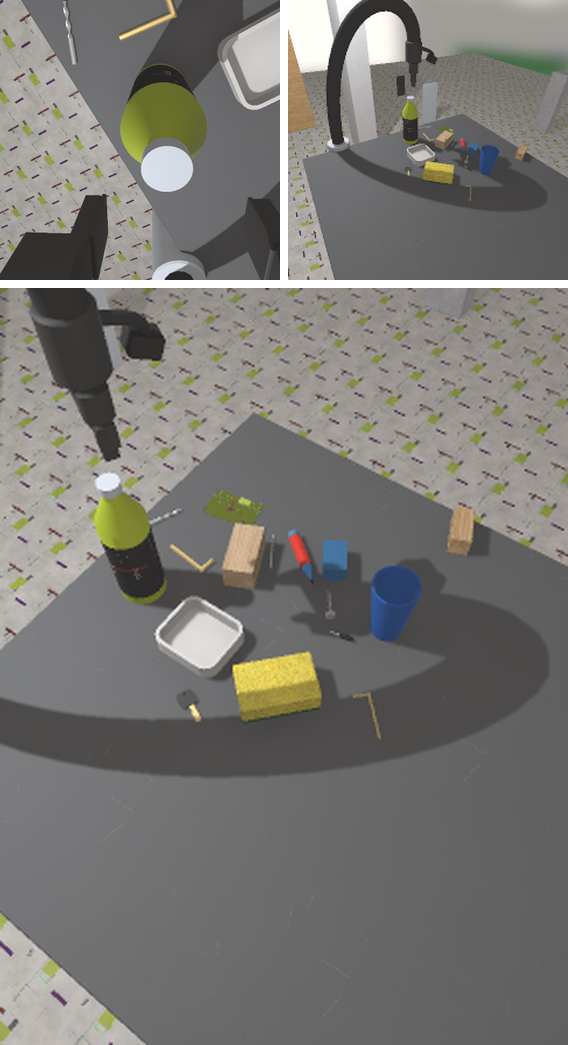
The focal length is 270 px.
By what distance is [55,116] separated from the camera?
1289 mm

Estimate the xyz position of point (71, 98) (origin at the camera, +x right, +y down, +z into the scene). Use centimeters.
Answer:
(-31.5, -18.8, 125.3)

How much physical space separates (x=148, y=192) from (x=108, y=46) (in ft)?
0.71

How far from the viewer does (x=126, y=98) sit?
359mm

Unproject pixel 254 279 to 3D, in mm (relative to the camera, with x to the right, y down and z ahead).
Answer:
(198, 241, 470)

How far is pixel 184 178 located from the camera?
6.27 inches

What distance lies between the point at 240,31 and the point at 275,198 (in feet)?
0.82

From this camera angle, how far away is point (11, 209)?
4.949 ft

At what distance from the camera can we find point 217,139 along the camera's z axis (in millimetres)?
375

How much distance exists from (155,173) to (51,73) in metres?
1.17

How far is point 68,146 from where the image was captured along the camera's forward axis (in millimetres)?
1346

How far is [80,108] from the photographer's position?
1.27m

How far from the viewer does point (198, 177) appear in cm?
39.9

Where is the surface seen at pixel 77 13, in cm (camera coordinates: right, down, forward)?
(-7.4, -14.9, 32.3)

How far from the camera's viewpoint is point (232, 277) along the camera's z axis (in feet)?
1.54

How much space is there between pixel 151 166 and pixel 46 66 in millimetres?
1175
